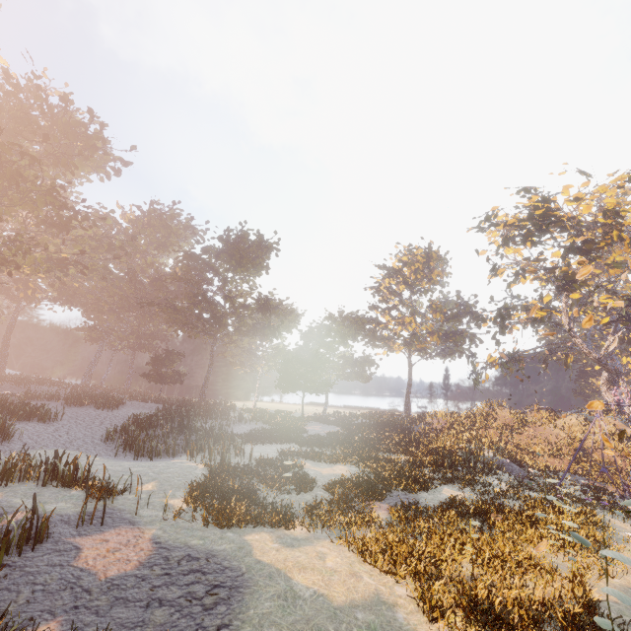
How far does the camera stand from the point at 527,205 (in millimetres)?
27266

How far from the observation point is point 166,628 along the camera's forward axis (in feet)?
19.6

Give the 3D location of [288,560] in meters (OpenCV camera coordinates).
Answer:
(-0.74, 6.69, 8.61)

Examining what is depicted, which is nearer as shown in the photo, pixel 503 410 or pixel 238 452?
pixel 238 452

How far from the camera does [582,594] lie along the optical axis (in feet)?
25.1

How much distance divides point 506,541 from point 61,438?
2559cm

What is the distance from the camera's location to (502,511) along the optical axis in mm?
13484

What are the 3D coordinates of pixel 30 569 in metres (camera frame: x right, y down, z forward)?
(-6.61, 5.88, 7.31)

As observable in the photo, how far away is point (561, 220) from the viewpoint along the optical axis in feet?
88.1

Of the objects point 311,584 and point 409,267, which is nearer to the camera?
point 311,584

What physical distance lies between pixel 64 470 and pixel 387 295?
180 ft

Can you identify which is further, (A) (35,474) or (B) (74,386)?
(B) (74,386)

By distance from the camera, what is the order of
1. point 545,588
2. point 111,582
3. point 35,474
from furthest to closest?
point 35,474
point 545,588
point 111,582

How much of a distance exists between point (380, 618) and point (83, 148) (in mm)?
49796

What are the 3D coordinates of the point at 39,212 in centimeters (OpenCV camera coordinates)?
(-2604, -974, 2981)

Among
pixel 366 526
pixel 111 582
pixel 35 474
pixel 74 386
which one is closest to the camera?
pixel 111 582

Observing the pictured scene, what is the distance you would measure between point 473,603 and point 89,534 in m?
10.2

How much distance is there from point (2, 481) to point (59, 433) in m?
12.2

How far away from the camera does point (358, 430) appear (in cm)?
3372

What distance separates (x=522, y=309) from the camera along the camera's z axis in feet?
141

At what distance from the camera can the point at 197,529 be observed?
32.2ft

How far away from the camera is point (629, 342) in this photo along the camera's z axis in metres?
44.7

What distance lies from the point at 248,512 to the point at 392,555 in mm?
5099
